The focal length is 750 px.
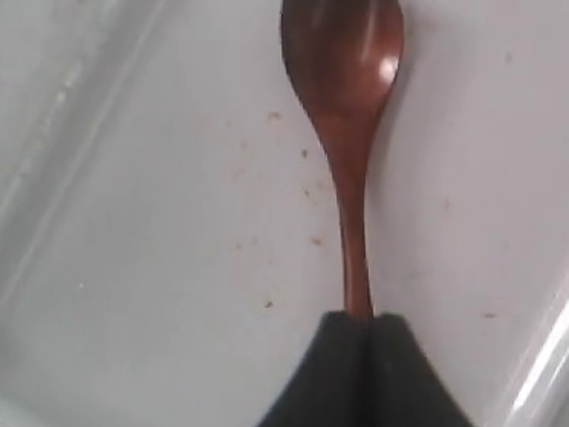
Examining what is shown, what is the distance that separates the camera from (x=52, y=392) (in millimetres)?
269

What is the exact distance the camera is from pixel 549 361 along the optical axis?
25.8 centimetres

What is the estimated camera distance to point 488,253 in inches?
10.24

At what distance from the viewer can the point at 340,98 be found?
0.237 metres

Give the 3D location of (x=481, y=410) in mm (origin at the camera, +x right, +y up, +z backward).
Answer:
(68, -69, -259)

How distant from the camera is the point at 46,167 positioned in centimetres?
26.8

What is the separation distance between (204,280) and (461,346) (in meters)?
0.092

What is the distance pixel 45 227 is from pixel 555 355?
7.16 inches

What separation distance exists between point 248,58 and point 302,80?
3.4 cm

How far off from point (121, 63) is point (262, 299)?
0.310ft

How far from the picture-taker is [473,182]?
0.854 ft

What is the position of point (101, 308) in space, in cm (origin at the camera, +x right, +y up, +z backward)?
(-6.2, -3.2, -26.8)

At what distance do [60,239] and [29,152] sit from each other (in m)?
0.031

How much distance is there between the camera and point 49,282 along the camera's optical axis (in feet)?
0.881

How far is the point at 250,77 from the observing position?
264mm

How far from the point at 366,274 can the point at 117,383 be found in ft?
0.306

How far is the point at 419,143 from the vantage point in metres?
0.261

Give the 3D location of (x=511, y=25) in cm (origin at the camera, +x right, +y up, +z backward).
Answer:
(8.0, 6.7, -26.0)
